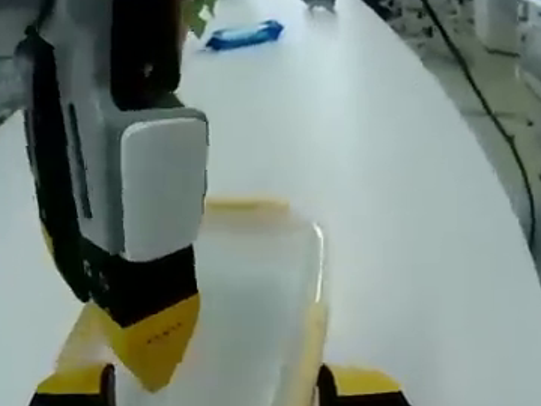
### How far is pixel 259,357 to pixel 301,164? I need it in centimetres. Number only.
19.3

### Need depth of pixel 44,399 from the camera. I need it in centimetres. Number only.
6.1

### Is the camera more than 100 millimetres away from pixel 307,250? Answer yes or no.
yes

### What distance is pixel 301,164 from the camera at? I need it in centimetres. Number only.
31.8

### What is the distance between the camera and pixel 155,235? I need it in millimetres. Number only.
62

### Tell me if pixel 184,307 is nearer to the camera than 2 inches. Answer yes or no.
no

